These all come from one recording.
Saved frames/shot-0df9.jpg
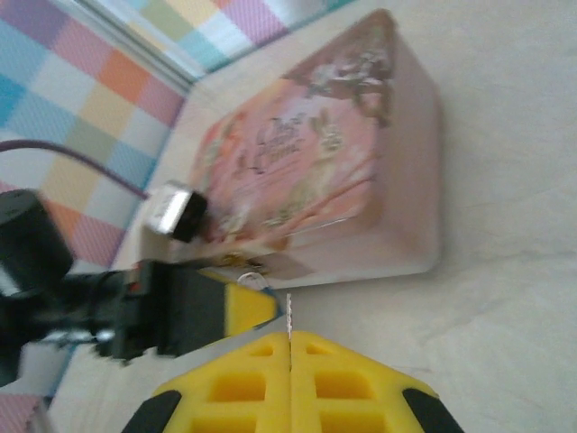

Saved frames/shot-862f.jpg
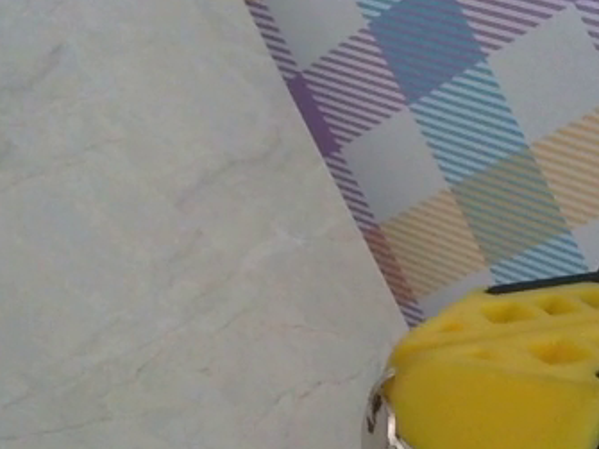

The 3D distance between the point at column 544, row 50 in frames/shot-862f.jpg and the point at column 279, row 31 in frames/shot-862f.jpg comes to 28 centimeters.
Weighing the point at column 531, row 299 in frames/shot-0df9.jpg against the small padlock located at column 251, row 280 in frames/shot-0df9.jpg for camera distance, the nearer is the point at column 531, row 299 in frames/shot-0df9.jpg.
